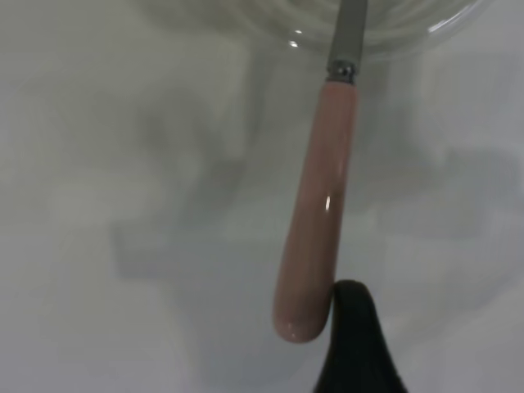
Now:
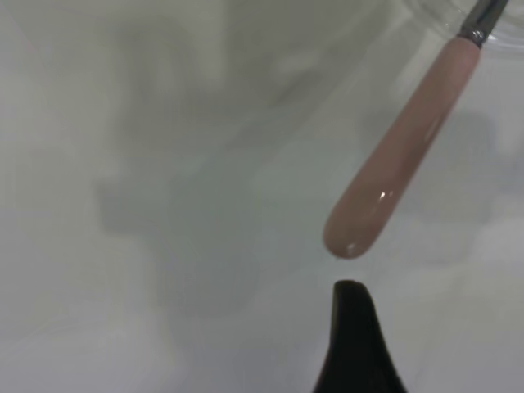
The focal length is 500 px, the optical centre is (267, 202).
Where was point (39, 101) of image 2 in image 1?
out of view
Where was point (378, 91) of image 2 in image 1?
[251, 117]
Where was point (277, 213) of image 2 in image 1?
[180, 257]
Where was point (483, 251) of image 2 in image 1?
[411, 265]
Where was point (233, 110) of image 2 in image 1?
[105, 160]
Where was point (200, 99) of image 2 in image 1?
[68, 155]
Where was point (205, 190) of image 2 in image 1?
[98, 246]
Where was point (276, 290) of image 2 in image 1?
[200, 337]
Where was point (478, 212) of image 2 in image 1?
[393, 225]
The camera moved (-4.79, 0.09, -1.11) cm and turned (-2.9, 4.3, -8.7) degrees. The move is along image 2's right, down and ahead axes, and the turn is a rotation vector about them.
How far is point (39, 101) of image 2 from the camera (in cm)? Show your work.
In image 1: out of view, so can't triangulate
Depth by eye ≈ 15.9 cm
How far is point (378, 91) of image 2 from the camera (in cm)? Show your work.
In image 1: (251, 117)
Lens distortion: small
Without the rotation = (251, 117) rotated by (2.9, -4.3, 8.7) degrees = (228, 86)
Disparity in x = 228 - 378 = -150 px
Pixels from centre = 228 - 267 = -39 px
Depth = (focal length · move right - pixels from centre · move ahead) / disparity = (500 · (-4.79) - (-39) · (-1.11)) / (-150) = (-2395 - 43.29) / (-150) = -2438.29 / (-150) = 16.3 cm
